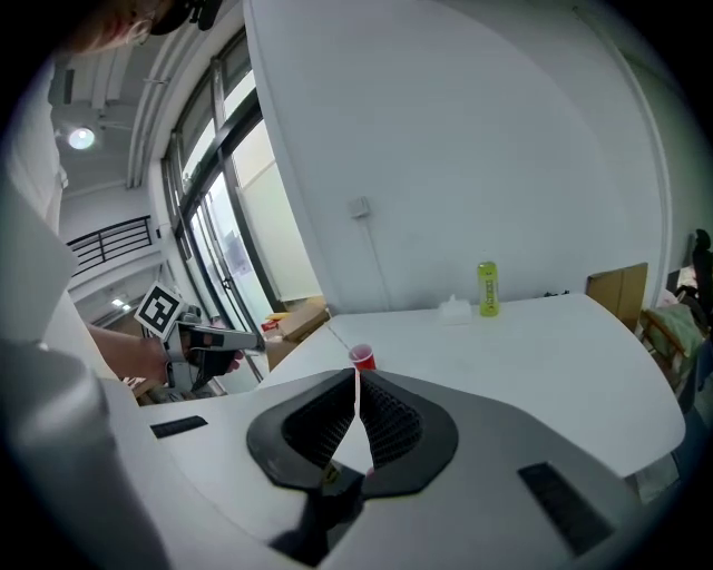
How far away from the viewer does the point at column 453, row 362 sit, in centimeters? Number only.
38.1
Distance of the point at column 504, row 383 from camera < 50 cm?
Yes.
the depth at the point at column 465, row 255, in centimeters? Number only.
64.0
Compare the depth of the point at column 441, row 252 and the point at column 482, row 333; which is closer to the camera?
point at column 482, row 333
